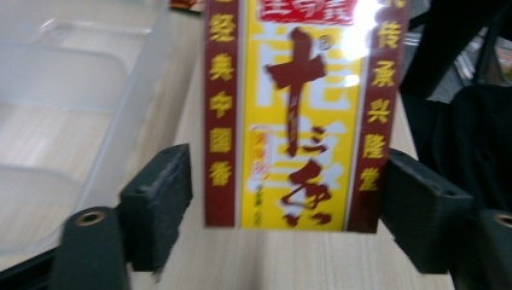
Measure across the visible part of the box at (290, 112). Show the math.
Actual span ≈ 5.7 cm
Endpoints: (206, 110), (392, 116)
Span in pixels = √((392 - 206)² + (116 - 110)²) = 186 px
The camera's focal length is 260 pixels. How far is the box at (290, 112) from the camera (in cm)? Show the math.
Distance = focal length × actual span / span in pixels = 260 × 5.7 / 186 = 8.0 cm
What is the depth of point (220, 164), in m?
0.084
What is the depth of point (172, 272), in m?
0.162
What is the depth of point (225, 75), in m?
0.079
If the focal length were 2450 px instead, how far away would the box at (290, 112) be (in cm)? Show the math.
Distance = focal length × actual span / span in pixels = 2450 × 5.7 / 186 = 75.1 cm
